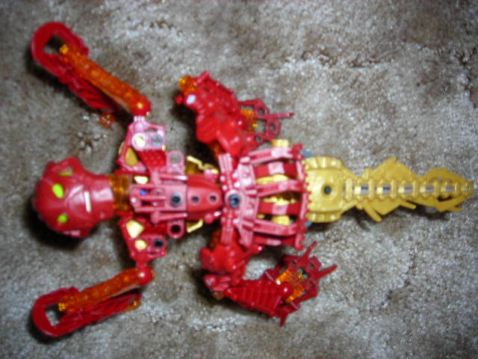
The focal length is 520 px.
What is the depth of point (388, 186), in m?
0.244
